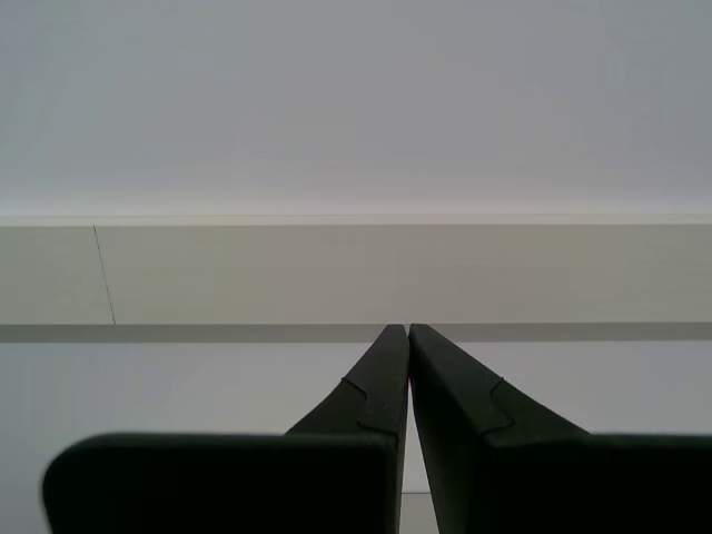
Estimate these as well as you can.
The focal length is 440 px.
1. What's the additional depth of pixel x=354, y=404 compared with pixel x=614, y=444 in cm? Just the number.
2.9
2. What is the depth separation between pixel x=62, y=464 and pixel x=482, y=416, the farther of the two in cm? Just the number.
2.7
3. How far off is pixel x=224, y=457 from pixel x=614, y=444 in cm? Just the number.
3.1
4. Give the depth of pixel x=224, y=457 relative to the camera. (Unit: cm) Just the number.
3.3
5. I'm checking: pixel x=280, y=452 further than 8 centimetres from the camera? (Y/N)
N
